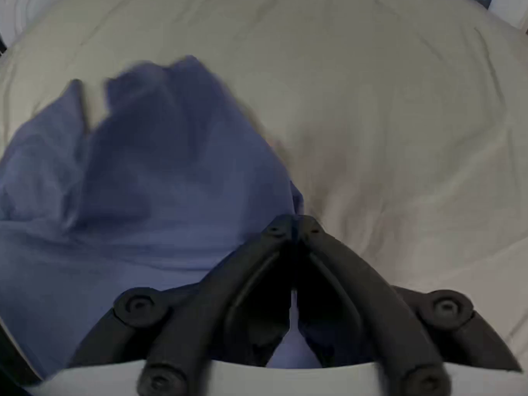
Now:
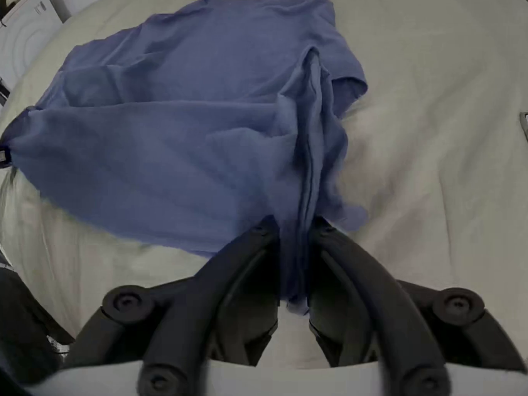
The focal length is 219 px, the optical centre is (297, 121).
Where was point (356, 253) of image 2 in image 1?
on the gripper
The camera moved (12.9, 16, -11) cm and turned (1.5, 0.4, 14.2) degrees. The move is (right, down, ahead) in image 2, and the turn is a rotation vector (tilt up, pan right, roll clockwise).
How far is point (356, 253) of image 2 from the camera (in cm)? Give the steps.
In image 1: it moves with the camera, so can't triangulate
Depth ≈ 7.1 cm
